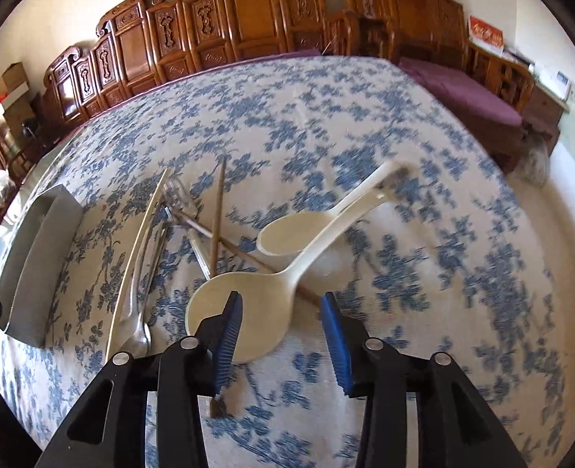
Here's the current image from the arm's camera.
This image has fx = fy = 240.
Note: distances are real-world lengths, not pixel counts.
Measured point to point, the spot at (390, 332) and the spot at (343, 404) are 5.2 cm apart.
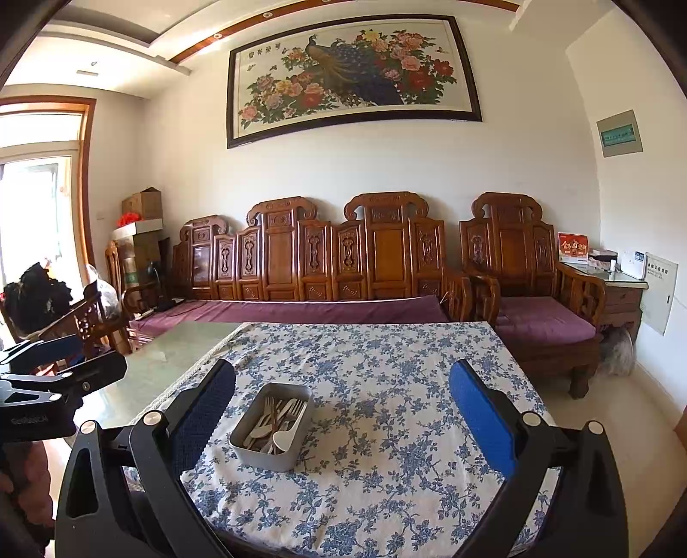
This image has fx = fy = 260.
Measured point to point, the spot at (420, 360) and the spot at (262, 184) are 157.9 cm apart.
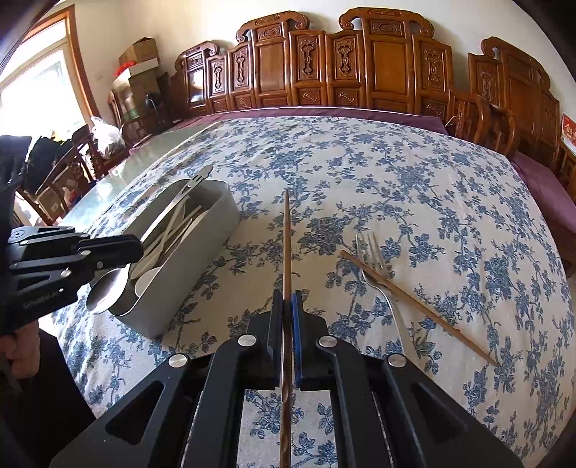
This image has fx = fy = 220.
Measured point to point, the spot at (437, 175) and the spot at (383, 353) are 31.7 cm apart.
